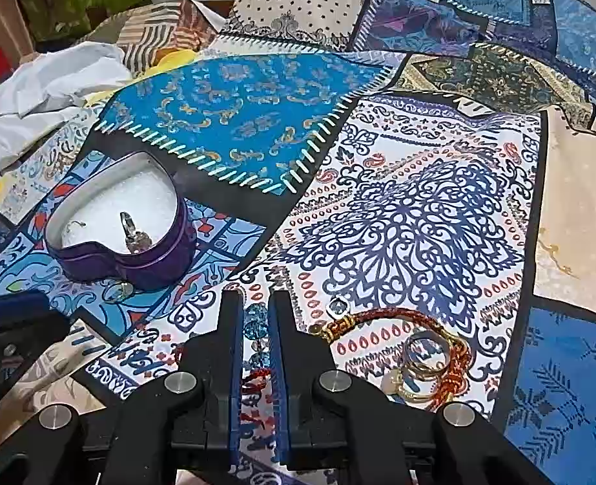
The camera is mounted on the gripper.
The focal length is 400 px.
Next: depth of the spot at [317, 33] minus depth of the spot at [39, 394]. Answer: My estimate is 13.8 in.
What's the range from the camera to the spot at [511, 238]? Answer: 7.9 in.
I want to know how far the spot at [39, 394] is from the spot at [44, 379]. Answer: Around 0.4 in.
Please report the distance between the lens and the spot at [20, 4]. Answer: Around 47.3 in.
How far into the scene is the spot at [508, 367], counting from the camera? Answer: Around 5.9 in.
